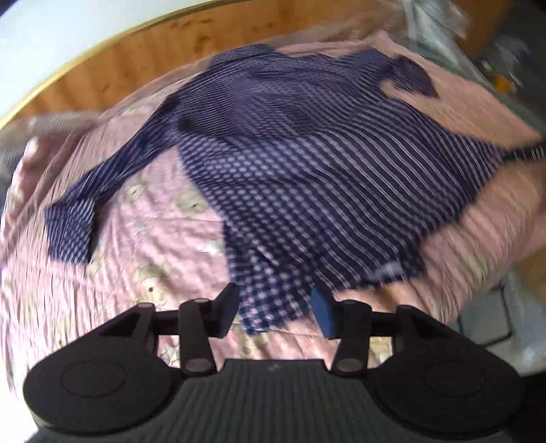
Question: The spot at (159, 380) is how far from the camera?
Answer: about 5.2 centimetres

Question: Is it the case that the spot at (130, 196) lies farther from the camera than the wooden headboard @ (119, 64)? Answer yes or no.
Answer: no

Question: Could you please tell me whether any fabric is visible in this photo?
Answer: Yes, fabric is visible in this photo.

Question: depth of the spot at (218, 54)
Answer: about 53.0 centimetres

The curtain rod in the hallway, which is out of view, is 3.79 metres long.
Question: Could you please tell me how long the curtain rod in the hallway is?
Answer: The curtain rod in the hallway is 3.79 metres long.

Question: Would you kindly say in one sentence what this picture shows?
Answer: The picture shows a dark blue patterned garment lying on a pink floral sheet, with a black gripper in the foreground.

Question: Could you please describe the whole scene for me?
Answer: A dark blue garment with a small light pattern is spread out on a pink floral sheet that appears to cover a bed. A brown wooden panel runs along the far edge. Black gripper parts are visible at the bottom of the view.

